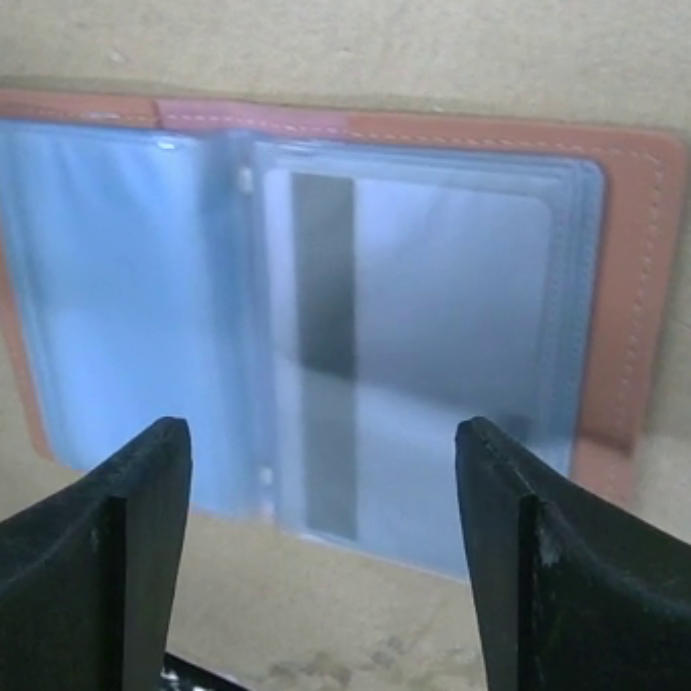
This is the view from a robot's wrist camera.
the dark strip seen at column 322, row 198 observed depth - 15 centimeters
